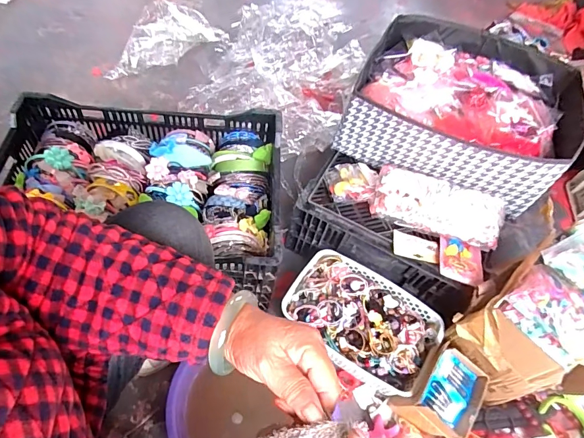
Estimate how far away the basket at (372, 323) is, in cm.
79.7
